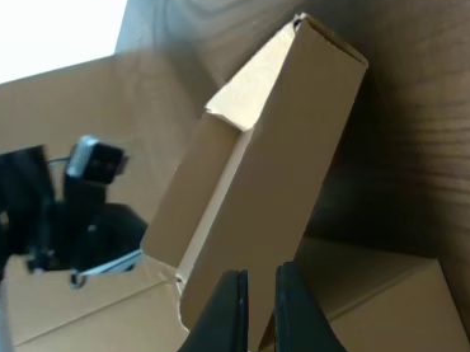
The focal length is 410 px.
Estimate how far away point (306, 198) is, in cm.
16.9
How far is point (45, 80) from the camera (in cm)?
97.9
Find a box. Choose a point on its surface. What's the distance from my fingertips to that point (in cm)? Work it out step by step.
Where the fingertips would meet: at (248, 298), depth ≈ 9.5 cm
Box: at (231, 219), depth ≈ 15.7 cm
Forward = object depth − fingertip depth = 15.7 − 9.5 = 6.2 cm
Right of the fingertips ≈ -0.6 cm
Down from the fingertips ≈ -0.7 cm
Straight-line distance = √(forward² + right² + down²) = √(6.2² + (-0.6)² + (-0.7)²) = 6.3 cm
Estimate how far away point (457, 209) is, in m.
0.171
